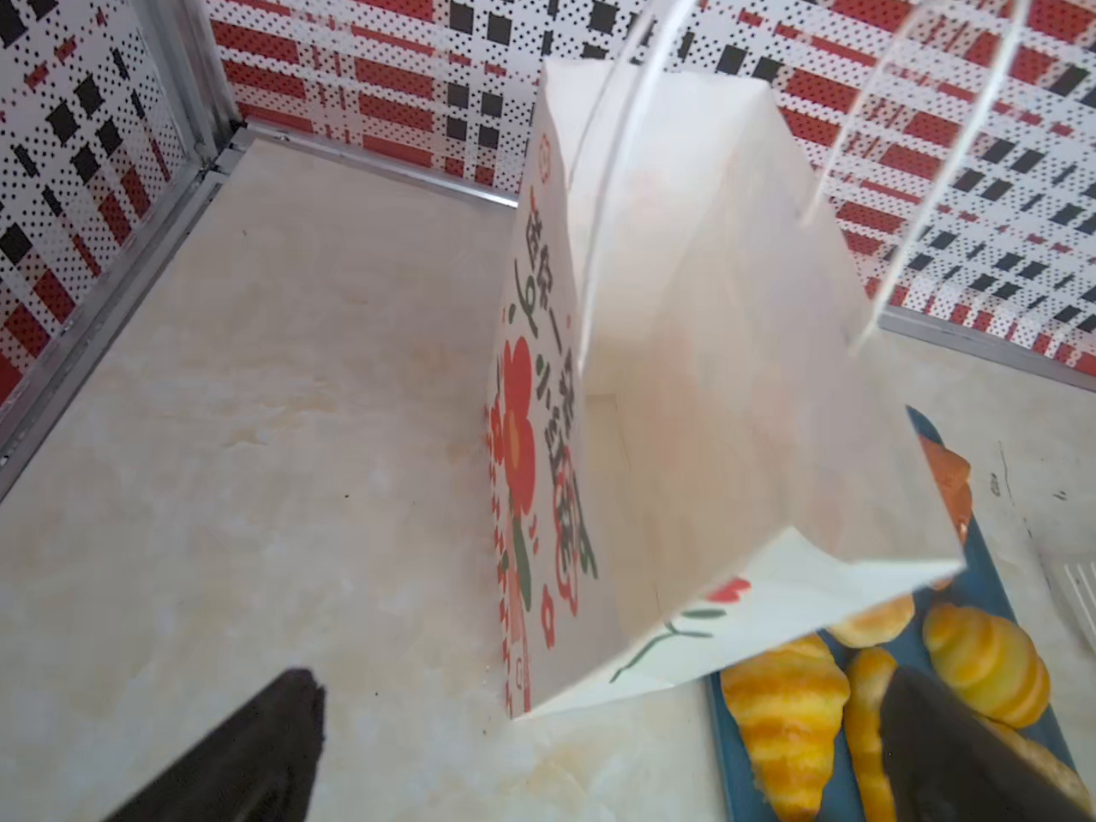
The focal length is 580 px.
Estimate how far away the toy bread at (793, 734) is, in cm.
35.5
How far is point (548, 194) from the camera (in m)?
0.219
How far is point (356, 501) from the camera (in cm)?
39.2
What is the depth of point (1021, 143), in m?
0.508
